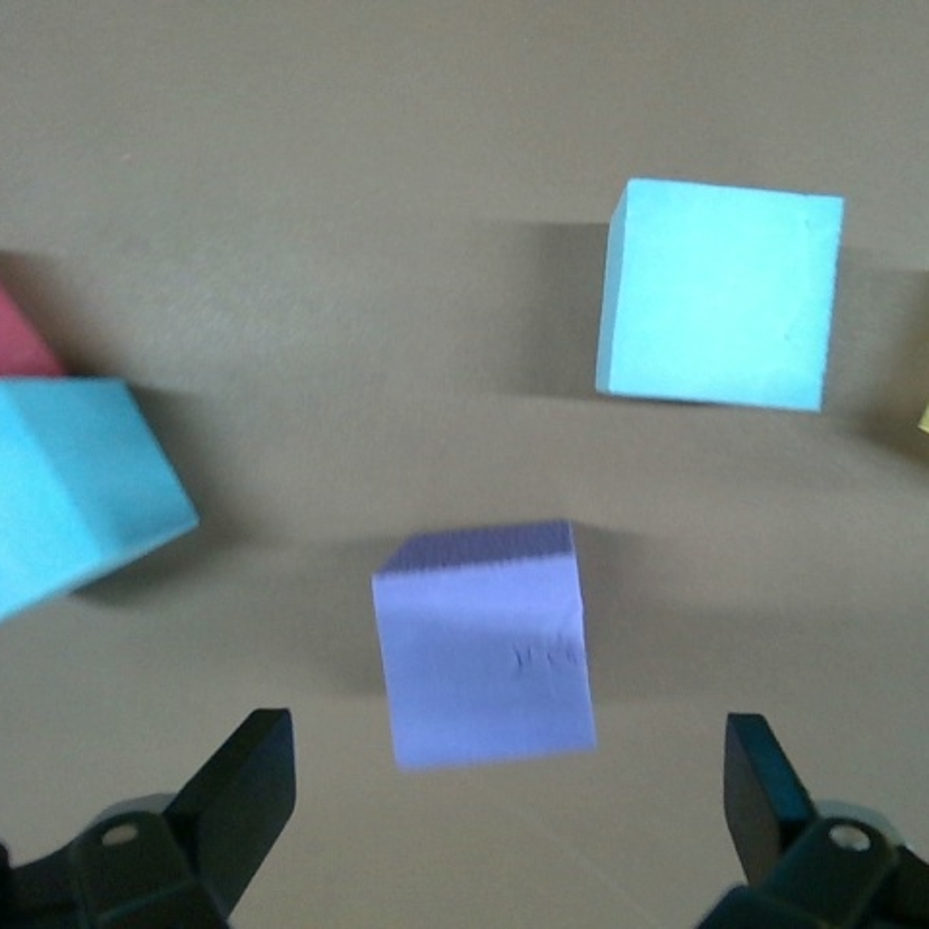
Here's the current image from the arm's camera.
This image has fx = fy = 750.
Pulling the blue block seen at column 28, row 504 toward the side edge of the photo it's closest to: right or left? left
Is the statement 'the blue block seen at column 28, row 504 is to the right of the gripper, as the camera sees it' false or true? false
